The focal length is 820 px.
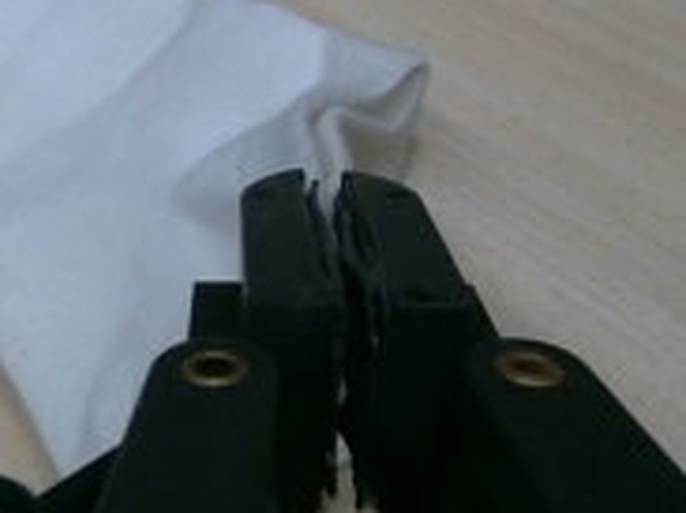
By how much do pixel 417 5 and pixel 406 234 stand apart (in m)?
0.104

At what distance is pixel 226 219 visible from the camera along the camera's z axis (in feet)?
0.467

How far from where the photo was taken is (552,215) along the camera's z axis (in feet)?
0.518

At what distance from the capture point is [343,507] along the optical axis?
135mm

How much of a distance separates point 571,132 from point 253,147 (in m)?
0.064

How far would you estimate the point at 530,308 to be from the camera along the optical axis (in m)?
0.151

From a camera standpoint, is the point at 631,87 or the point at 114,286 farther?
the point at 631,87

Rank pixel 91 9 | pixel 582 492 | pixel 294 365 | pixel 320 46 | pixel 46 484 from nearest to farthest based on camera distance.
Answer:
pixel 582 492 < pixel 294 365 < pixel 46 484 < pixel 320 46 < pixel 91 9

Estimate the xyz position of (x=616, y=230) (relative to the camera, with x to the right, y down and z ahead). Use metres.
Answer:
(0.050, -0.005, 0.157)

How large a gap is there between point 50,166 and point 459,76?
88mm

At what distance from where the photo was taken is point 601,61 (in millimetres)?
172

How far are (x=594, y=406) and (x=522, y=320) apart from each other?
80 mm

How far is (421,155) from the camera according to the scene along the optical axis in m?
0.164

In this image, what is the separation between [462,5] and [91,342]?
4.22 inches

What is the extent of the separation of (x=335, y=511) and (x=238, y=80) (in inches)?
3.28

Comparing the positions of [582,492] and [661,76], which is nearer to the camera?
[582,492]

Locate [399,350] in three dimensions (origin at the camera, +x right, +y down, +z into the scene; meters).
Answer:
(0.005, 0.009, 0.079)

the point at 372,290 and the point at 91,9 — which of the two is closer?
the point at 372,290

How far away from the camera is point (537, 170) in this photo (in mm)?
162

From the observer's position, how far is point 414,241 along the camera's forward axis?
0.295ft

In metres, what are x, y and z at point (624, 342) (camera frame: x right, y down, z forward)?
(0.048, 0.014, 0.148)

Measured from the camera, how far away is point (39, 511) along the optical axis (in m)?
0.059

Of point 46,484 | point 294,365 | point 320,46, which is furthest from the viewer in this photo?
point 320,46
